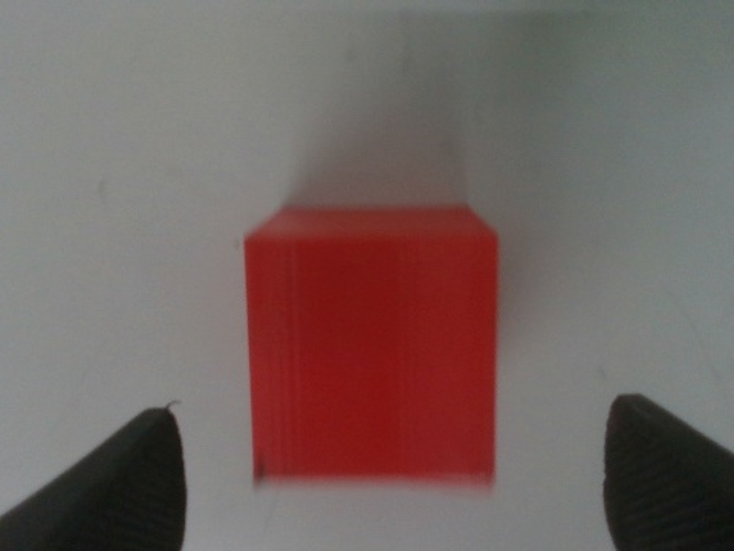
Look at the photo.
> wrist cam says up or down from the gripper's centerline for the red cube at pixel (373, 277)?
up
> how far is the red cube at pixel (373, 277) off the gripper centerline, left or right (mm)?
left by 4 mm
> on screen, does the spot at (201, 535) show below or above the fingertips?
below
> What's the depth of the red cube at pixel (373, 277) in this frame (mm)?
140 mm
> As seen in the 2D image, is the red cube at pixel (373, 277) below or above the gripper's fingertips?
above
